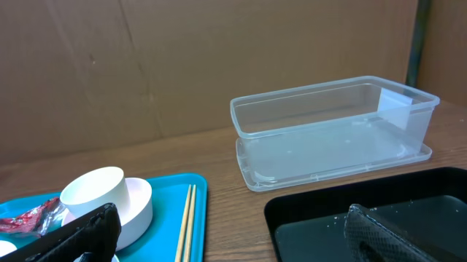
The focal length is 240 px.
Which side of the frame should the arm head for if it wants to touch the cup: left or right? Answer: Left.
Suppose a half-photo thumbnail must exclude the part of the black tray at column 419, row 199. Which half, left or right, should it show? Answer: Left.
